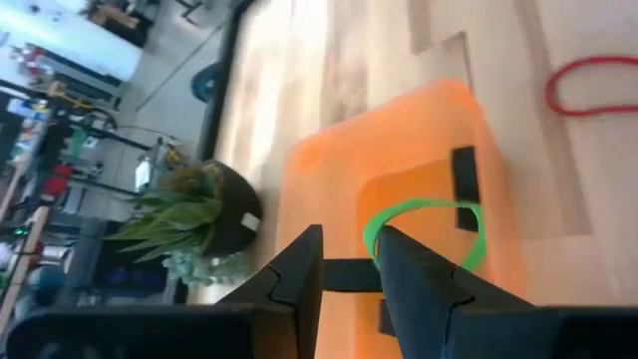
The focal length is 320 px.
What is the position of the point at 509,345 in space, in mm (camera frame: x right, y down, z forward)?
(26, 22, 43)

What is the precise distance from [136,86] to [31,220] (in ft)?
10.01

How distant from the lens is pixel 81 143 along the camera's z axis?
4.37 metres

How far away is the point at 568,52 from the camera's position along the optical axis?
0.591 feet

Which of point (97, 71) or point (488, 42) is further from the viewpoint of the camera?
point (97, 71)

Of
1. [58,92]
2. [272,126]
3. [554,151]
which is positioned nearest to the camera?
[554,151]

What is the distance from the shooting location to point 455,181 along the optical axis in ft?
0.60

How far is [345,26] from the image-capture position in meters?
0.34

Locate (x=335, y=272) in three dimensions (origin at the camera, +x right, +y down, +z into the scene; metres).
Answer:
(0.009, 0.057, 0.204)

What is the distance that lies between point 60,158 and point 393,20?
3.32 meters

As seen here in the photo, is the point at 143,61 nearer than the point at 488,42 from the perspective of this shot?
No

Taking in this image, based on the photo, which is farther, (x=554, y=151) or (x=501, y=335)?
(x=554, y=151)

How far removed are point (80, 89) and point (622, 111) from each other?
18.863 ft

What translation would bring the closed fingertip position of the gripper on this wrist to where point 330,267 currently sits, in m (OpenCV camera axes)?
(-0.005, 0.035, 0.096)

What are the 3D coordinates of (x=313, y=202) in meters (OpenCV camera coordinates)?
(-0.006, 0.014, 0.228)

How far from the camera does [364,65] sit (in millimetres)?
299

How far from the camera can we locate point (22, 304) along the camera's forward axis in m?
2.68

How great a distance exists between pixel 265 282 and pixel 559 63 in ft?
0.68

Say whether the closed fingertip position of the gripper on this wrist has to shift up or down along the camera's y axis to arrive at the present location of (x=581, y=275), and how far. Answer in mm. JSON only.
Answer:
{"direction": "down", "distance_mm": 24}

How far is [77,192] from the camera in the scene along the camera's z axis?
4.33 metres

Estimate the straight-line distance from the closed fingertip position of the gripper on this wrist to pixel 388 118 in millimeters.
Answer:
97

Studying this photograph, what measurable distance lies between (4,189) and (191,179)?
3.83 meters

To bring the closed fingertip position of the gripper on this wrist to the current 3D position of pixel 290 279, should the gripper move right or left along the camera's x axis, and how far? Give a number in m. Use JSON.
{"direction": "left", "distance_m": 0.017}

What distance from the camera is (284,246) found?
0.21m

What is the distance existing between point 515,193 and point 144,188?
3318 millimetres

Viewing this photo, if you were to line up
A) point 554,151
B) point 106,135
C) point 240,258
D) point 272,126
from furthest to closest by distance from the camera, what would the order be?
point 106,135 → point 272,126 → point 240,258 → point 554,151

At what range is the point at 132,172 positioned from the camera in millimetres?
3366
